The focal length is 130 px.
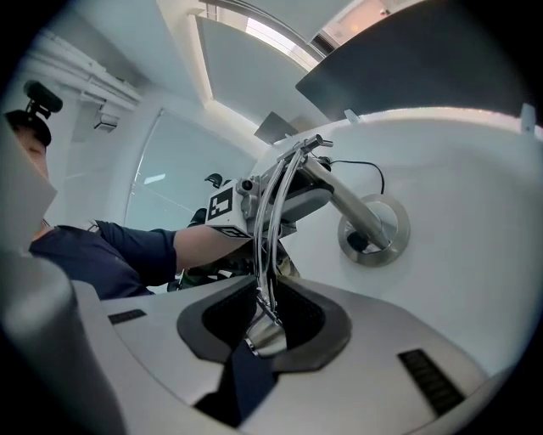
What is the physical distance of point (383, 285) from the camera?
0.16m

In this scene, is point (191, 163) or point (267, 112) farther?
point (191, 163)

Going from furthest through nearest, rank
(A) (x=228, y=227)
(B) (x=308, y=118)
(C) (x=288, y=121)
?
(C) (x=288, y=121) → (B) (x=308, y=118) → (A) (x=228, y=227)

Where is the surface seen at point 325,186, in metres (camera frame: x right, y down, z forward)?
(0.059, -0.031, 0.133)

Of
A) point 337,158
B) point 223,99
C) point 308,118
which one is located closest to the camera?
point 337,158

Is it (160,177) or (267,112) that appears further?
(160,177)

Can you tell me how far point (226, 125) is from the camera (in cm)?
150.1

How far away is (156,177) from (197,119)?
1036mm

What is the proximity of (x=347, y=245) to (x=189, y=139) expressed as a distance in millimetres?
2097

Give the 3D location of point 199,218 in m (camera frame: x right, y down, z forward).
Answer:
(-0.916, 0.051, 1.514)

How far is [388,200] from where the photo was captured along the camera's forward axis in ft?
0.65

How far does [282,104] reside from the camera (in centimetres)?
84.5

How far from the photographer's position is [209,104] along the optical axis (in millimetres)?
1312

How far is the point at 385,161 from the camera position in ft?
0.81

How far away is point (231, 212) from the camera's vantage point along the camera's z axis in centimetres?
17.8

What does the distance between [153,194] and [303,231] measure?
231.1cm

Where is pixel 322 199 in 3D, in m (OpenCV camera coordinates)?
(0.057, -0.017, 0.136)

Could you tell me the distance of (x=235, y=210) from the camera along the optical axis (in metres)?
0.18

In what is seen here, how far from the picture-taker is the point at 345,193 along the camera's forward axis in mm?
152

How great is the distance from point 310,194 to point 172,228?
8.008 ft

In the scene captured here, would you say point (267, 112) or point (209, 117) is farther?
point (209, 117)

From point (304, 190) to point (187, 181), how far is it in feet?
6.71

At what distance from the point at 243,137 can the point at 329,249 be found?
185.2 centimetres
